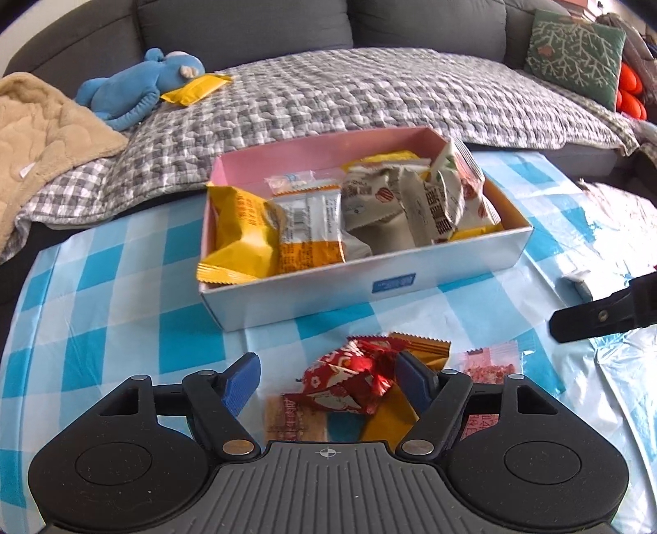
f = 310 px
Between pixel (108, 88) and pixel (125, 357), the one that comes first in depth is pixel (125, 357).
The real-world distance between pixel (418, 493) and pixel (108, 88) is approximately 73 cm.
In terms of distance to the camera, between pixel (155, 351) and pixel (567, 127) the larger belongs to pixel (567, 127).
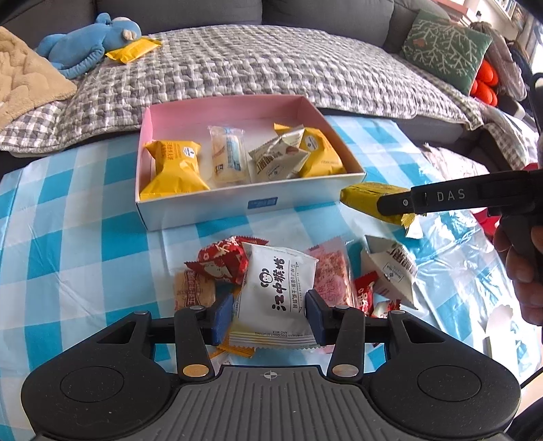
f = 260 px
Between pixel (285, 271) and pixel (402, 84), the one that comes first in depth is pixel (285, 271).
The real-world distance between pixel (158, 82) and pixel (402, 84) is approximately 55 cm.
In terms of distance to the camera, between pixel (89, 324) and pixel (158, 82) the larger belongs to pixel (158, 82).
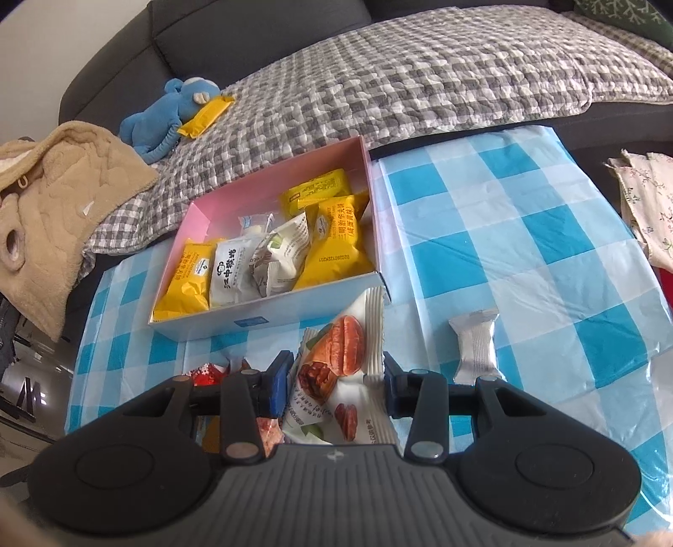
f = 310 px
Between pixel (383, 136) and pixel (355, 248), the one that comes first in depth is pixel (355, 248).
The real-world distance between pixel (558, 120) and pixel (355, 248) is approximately 35 cm.
